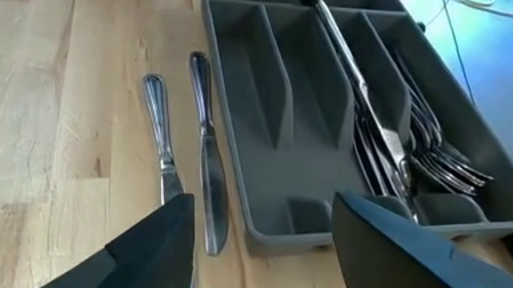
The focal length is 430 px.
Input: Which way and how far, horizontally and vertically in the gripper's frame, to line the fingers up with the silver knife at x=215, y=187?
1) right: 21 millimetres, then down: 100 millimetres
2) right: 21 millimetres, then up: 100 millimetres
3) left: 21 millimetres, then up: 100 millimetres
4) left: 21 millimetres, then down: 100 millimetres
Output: 4
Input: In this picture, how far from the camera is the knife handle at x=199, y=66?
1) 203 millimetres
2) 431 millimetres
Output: 2
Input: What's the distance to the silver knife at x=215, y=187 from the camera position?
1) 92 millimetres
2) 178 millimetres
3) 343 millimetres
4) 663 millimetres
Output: 3
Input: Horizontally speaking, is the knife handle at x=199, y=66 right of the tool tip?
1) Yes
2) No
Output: 2
